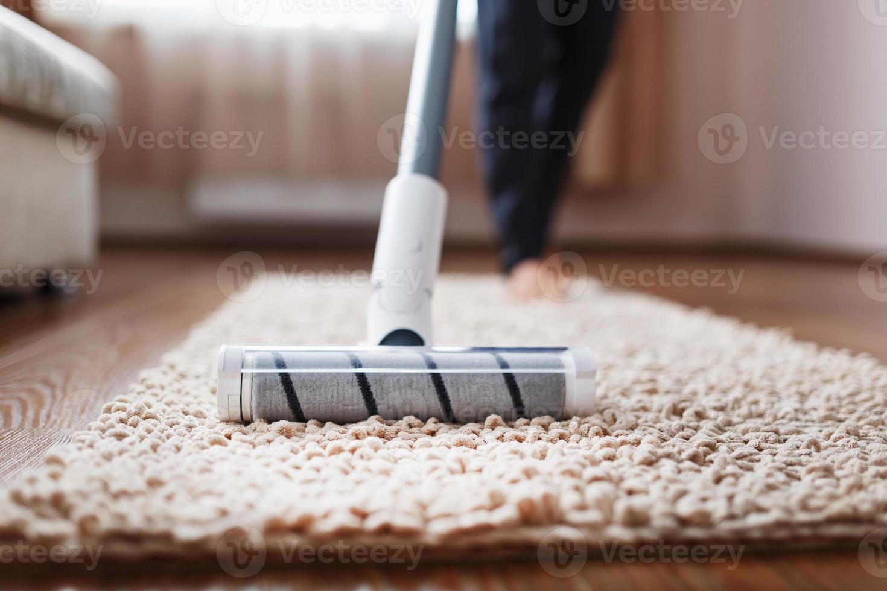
The object referred to as the vacuum cleaner roller brush @ (x=403, y=383) is roughly 250 mm long.
The image puts the vacuum cleaner roller brush @ (x=403, y=383) at a depth of 755 mm.
